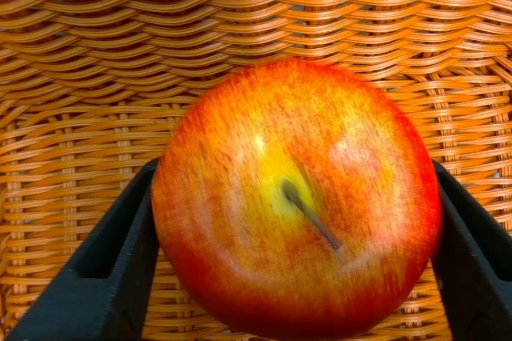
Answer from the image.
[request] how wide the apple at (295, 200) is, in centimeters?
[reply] 6.4 cm
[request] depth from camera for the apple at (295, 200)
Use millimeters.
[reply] 75 mm
